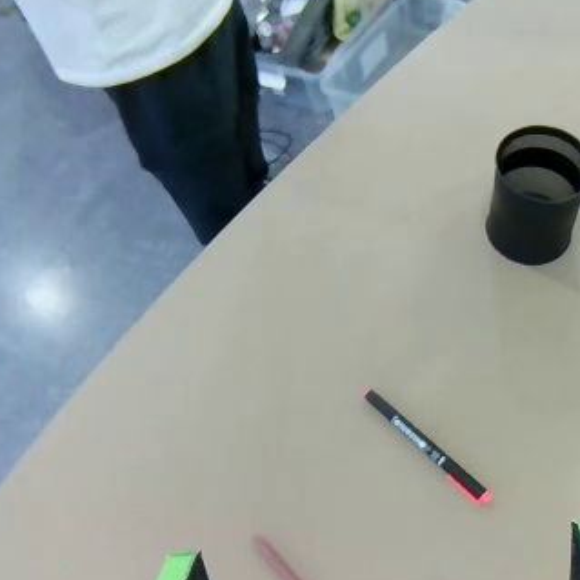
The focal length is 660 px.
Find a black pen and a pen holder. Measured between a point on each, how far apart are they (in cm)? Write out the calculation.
Black pen: pixel (417, 437), depth ≈ 53.2 cm
Pen holder: pixel (542, 164), depth ≈ 55.7 cm
Difference in the image plane ≈ 26.3 cm
Depth difference = 55.7 − 53.2 = 2.5 cm
Total distance = √(difference in the image plane² + depth difference²) = √(26.3² + 2.5²) = 26.4 cm
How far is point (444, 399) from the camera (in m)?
0.55
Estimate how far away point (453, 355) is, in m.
0.57
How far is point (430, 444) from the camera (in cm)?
53.0
